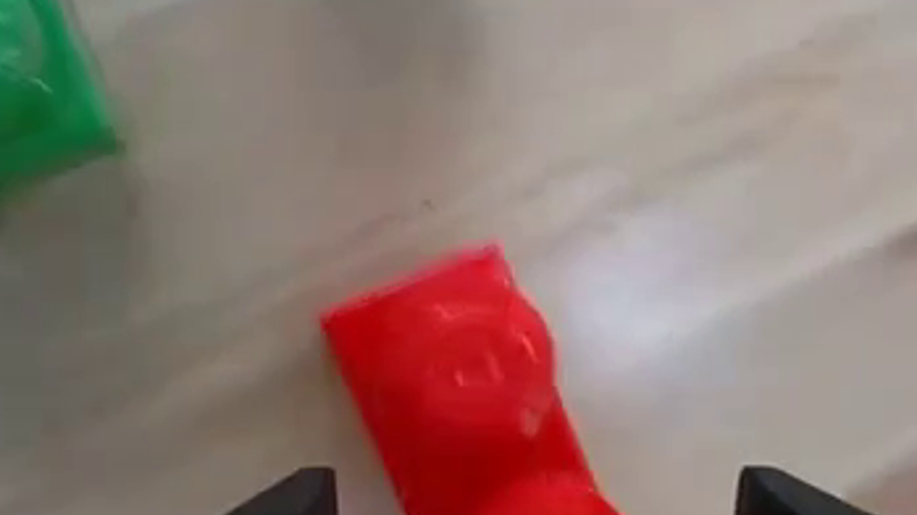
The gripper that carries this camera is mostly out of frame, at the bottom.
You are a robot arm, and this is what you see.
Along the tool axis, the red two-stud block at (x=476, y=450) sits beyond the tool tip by 0.013 meters.
